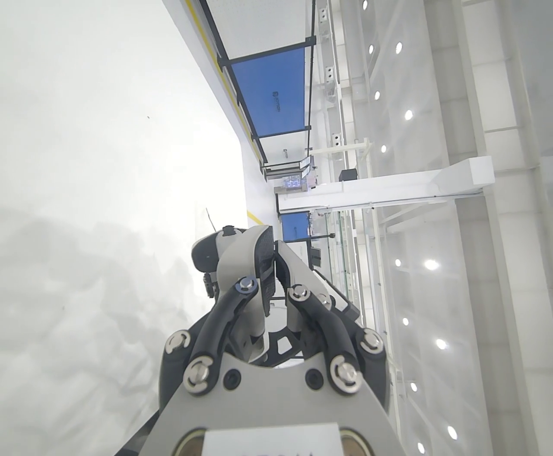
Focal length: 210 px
How far off is pixel [285, 432] from whoever took this picture?
0.046 metres
Work out how far pixel [95, 108] is from the camera's viewpoint.
0.185 metres
Looking at this photo, what's the depth of pixel [456, 81]?
2.402 metres
How far does the camera sit from pixel [233, 139]?
0.606 metres
In terms of distance from the camera, does pixel [418, 316] exceed pixel [255, 284]? Reply YES or NO.
YES
